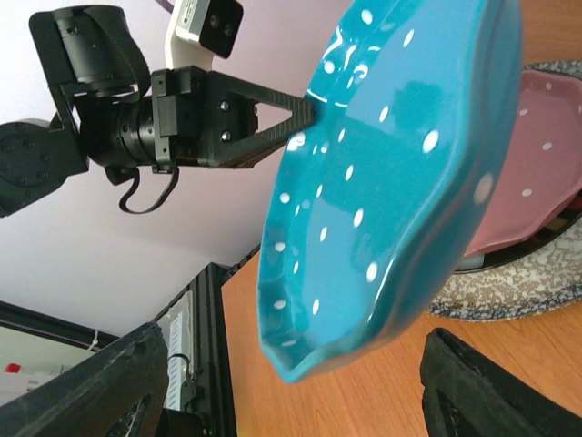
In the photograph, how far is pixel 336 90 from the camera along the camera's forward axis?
229 mm

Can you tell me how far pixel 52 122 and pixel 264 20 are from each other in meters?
0.311

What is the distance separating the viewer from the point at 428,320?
32.5 centimetres

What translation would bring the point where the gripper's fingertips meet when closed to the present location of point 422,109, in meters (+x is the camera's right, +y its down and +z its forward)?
(0.043, -0.069, 0.025)

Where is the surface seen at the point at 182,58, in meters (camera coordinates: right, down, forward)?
(-0.079, -0.114, 0.256)

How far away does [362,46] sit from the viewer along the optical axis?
20.6 centimetres

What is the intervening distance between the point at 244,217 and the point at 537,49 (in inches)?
18.87

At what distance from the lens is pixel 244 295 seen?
558 mm

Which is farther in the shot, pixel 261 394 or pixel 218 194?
pixel 218 194

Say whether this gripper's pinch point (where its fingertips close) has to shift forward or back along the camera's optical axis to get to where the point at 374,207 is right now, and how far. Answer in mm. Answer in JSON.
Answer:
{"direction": "forward", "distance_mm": 38}

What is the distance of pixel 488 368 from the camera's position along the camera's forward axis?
6.8 centimetres

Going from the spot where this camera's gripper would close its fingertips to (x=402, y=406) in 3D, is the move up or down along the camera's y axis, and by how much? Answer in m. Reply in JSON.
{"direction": "down", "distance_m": 0.131}

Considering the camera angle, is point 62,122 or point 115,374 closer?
point 115,374

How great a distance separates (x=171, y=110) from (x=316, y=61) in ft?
1.130

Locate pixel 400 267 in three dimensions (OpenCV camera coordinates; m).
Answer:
(0.026, 0.012, 0.083)

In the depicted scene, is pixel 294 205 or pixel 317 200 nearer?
pixel 317 200

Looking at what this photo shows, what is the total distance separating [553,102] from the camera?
298 millimetres

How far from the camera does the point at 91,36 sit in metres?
0.266

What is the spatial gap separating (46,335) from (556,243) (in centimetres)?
80.3

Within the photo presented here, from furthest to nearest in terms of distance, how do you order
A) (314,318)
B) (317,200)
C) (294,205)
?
1. (294,205)
2. (317,200)
3. (314,318)

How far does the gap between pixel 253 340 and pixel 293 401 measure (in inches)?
4.57

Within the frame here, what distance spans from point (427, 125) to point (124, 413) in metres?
0.113

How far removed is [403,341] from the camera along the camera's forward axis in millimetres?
334

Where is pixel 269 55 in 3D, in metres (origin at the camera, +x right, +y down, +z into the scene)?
(-0.030, -0.227, 0.502)

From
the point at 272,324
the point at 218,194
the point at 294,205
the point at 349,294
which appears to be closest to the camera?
the point at 349,294

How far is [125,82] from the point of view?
11.16 inches

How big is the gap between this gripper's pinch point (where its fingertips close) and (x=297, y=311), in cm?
8.9
